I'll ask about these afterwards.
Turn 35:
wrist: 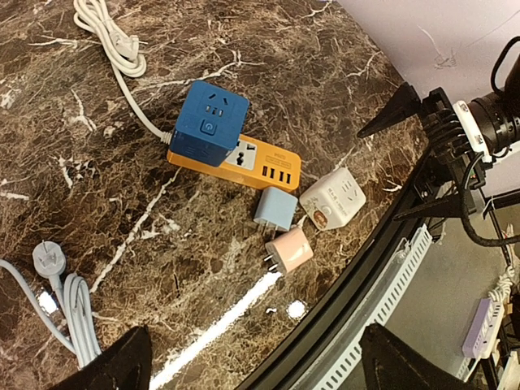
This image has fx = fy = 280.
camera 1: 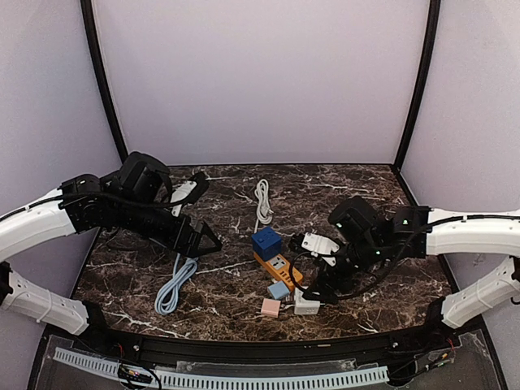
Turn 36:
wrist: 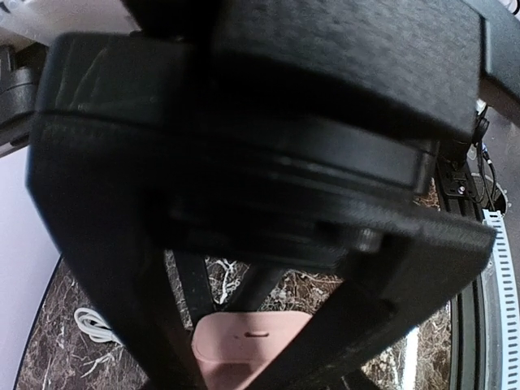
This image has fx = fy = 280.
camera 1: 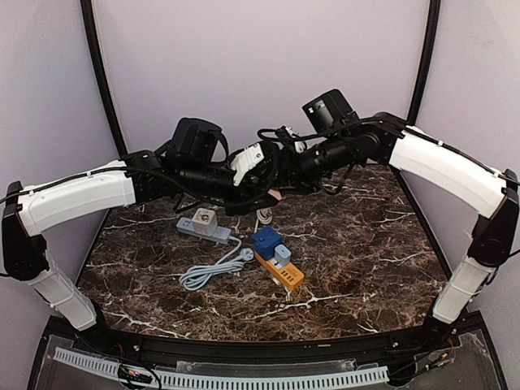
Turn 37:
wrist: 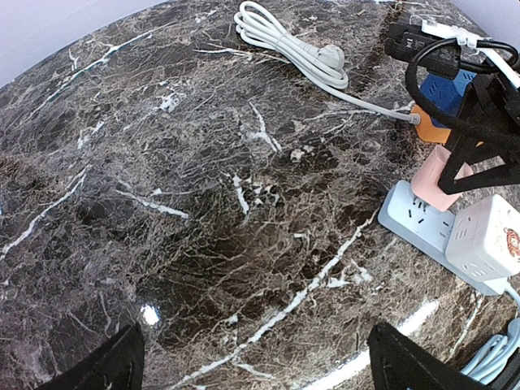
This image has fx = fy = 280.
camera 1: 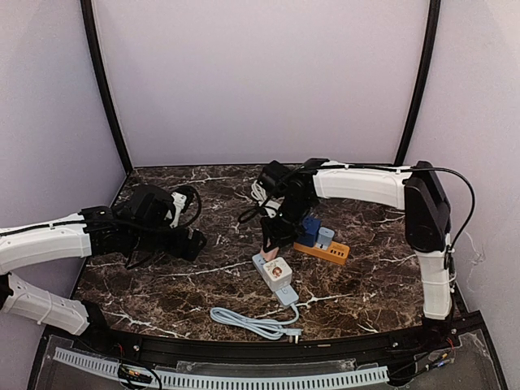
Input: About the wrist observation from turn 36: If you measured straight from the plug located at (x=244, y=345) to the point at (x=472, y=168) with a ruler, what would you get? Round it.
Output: 0.55 metres
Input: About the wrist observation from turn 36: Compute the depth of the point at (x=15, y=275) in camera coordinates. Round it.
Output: Maybe 0.39 metres.
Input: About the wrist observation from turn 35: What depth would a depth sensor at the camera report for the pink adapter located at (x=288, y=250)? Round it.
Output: Maybe 0.32 metres.
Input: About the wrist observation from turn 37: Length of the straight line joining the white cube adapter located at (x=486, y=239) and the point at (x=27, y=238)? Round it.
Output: It comes to 0.45 metres.
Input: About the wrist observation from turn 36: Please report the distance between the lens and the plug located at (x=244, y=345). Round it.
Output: 0.08 metres or so.
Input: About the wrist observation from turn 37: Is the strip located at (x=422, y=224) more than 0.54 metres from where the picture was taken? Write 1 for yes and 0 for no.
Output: 0
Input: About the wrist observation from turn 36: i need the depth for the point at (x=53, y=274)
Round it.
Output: Somewhere near 0.47 metres.
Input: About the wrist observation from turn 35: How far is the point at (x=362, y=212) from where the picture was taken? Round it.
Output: 0.41 metres from the camera.
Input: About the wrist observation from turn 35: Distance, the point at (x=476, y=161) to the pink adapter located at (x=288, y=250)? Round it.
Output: Somewhere around 0.22 metres.
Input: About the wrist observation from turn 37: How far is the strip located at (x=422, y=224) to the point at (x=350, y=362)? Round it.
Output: That's roughly 0.14 metres.
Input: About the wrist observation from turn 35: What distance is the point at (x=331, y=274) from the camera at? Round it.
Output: About 0.36 metres.
